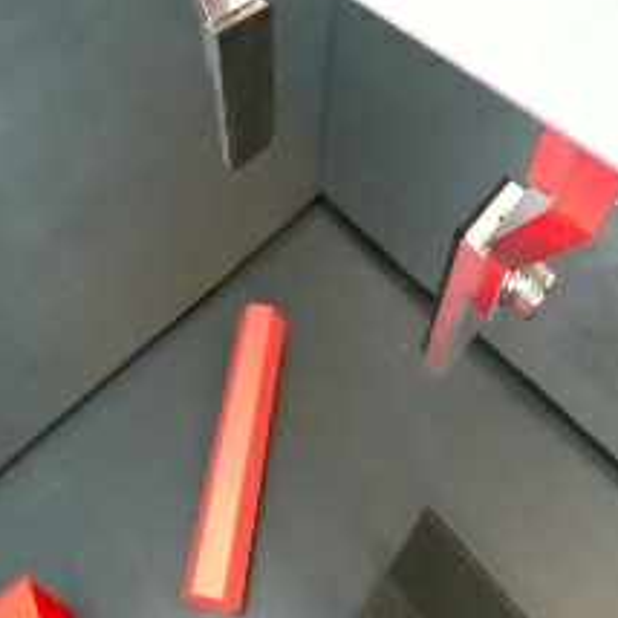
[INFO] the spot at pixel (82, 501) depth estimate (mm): 287
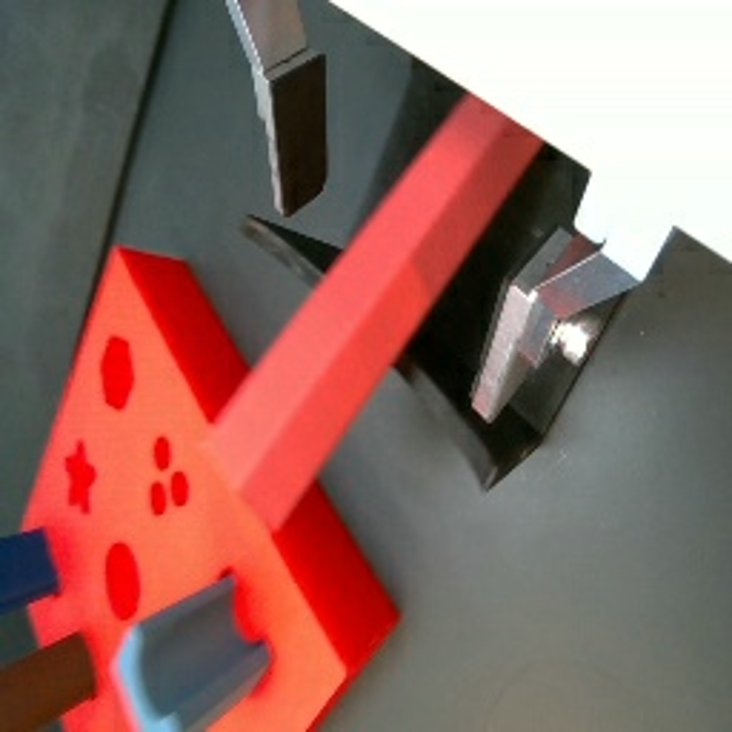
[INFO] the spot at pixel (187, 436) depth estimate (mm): 237
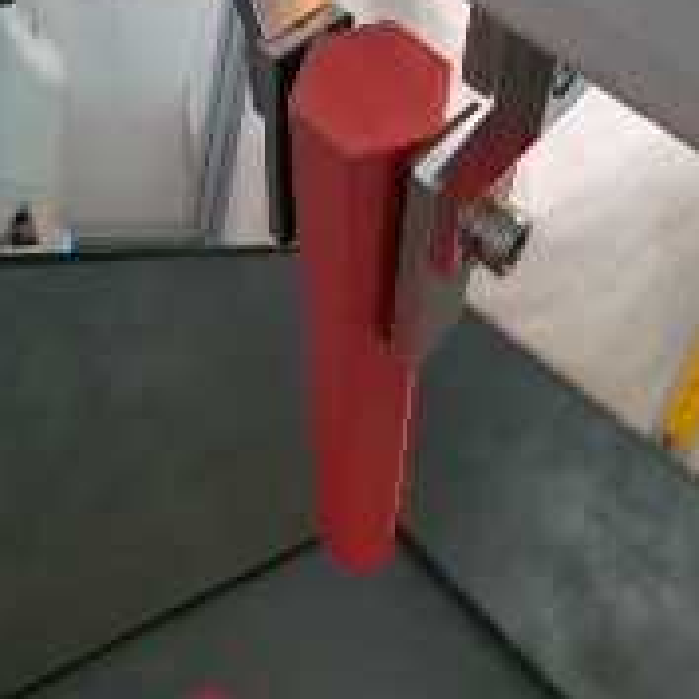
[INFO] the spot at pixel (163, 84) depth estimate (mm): 1024
